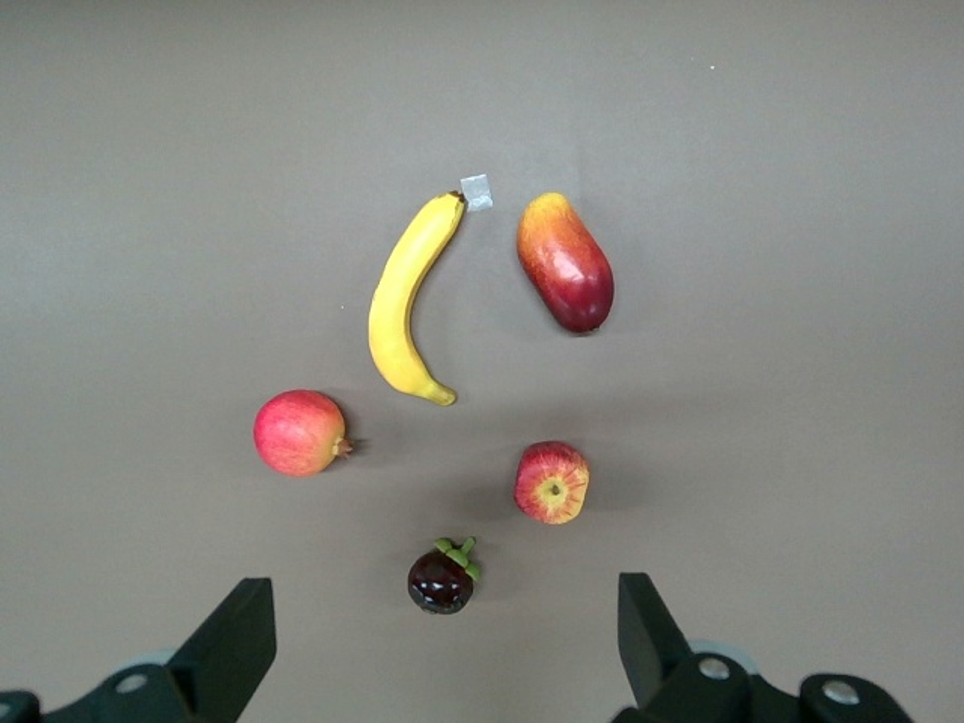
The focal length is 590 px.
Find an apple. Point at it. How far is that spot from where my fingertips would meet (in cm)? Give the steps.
Where the fingertips would meet: pixel (450, 588), depth ≈ 16.4 cm
Apple: pixel (553, 470), depth ≈ 49.0 cm
Ahead = object depth - fingertip depth = 49.0 - 16.4 = 32.6 cm
Right of the fingertips ≈ 6.6 cm
Down from the fingertips ≈ 2.4 cm
Total distance = √(ahead² + right² + down²) = √(32.6² + 6.6² + 2.4²) = 33.3 cm
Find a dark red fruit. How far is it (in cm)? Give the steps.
Location: (443, 579)
Edges: (443, 538), (443, 613)
Apparent span = 613 - 538 = 75 px
Actual span ≈ 6.7 cm
Depth = focal length × actual span / apparent span = 590 × 6.7 / 75 = 52.7 cm
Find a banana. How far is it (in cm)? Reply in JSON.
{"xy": [396, 357], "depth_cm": 51.3}
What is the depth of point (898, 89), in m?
0.490
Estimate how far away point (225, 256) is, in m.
0.543
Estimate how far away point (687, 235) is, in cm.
51.7
